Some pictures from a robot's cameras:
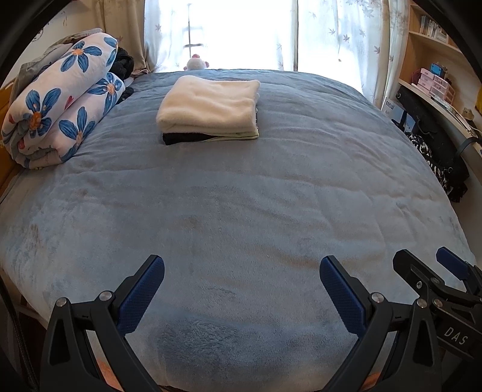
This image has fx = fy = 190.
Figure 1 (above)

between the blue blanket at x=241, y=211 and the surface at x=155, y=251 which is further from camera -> blue blanket at x=241, y=211
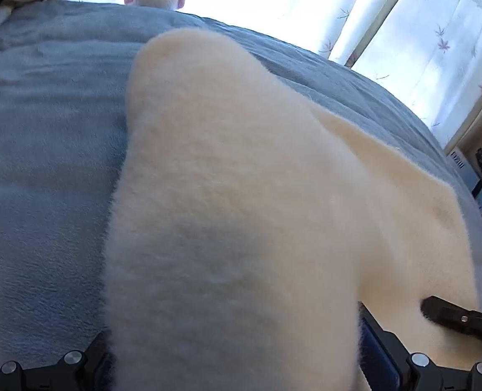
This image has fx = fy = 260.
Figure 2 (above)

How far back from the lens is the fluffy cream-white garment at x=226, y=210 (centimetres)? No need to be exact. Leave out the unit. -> 7
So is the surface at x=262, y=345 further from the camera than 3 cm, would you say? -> Yes.
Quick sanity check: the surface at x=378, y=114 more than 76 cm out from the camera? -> No.
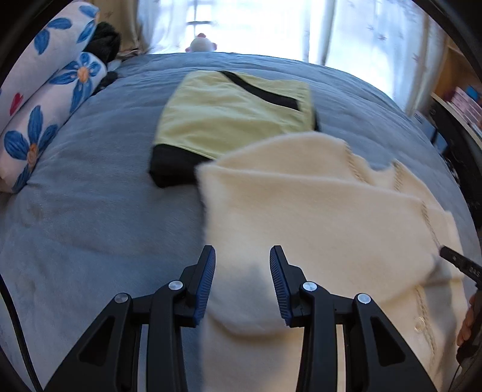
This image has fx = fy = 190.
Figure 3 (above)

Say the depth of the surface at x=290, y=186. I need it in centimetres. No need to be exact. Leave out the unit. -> 21
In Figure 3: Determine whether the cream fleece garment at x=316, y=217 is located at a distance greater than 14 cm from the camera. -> Yes.
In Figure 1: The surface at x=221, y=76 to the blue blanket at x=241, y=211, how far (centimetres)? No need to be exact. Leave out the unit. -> 88
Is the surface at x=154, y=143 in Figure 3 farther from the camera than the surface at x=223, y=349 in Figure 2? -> Yes.
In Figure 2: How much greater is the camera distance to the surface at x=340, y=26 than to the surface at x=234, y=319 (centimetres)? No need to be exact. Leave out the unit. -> 63
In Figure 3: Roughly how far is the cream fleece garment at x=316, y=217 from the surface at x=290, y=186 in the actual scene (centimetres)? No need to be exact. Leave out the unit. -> 5
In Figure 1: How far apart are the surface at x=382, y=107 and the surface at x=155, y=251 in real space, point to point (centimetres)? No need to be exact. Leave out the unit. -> 165
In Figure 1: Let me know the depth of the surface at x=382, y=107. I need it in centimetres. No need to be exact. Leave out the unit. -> 98
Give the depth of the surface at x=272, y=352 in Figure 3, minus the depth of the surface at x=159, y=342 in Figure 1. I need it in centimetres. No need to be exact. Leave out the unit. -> -6
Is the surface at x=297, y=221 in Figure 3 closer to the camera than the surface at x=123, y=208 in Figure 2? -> No.
